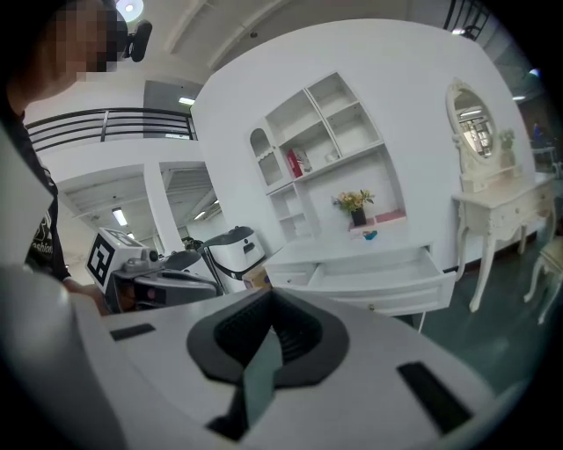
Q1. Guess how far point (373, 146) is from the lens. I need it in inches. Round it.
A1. ~26 in.

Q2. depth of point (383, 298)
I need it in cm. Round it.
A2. ~34 cm.

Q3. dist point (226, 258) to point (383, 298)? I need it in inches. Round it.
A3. ~48 in.

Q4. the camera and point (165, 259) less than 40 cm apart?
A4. No.

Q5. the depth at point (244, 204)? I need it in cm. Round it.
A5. ~172 cm.

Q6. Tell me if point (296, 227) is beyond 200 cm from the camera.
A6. No.

